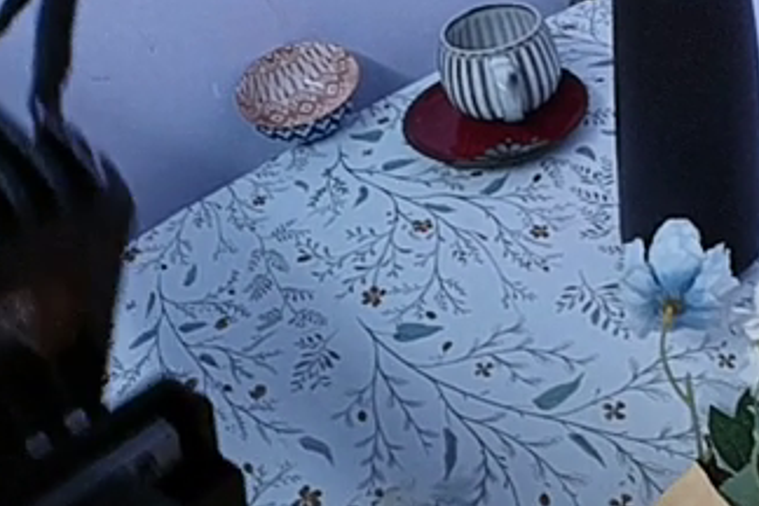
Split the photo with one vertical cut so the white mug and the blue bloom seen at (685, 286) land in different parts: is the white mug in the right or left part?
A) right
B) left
B) left
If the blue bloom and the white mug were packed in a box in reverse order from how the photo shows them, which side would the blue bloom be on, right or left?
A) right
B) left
B) left
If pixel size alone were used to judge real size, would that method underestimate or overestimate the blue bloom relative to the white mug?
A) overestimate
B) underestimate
A) overestimate
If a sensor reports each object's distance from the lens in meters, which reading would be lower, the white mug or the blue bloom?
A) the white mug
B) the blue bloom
B) the blue bloom
